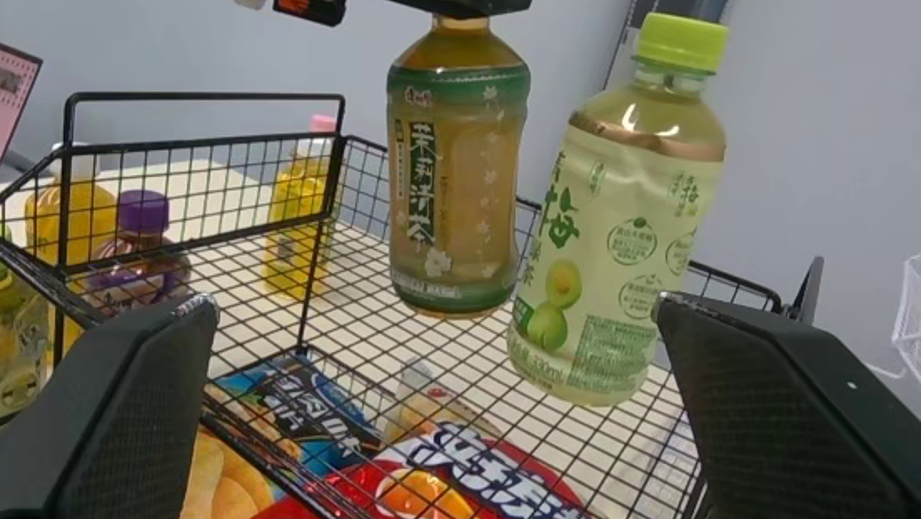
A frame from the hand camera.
In a horizontally flipped copy of this photo, which side of the purple-capped bottle at pixel 144,282 would the lime cap at pixel 681,42 be on: left or right? Left
With pixel x growing to the right, is the x of the purple-capped bottle at pixel 144,282 minus the x of the lime cap at pixel 681,42 negative or positive? Negative
In a smallest-to-largest lineup, would putting the lime cap at pixel 681,42 before the green-capped bottle at pixel 638,171 be a mistake? No
If an opening were sized for the lime cap at pixel 681,42 but the green-capped bottle at pixel 638,171 needed to pass through, would it be too wide or too narrow? Too narrow
If the green-capped bottle at pixel 638,171 and the purple-capped bottle at pixel 144,282 swapped places, would the green-capped bottle at pixel 638,171 end up farther from the camera than it is now? Yes
